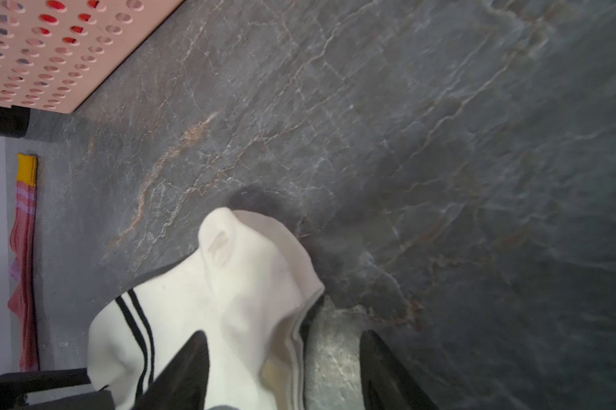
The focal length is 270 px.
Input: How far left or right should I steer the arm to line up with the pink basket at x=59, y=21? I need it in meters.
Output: left 0.142
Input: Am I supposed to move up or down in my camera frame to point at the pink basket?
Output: up
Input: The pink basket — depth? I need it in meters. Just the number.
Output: 0.167
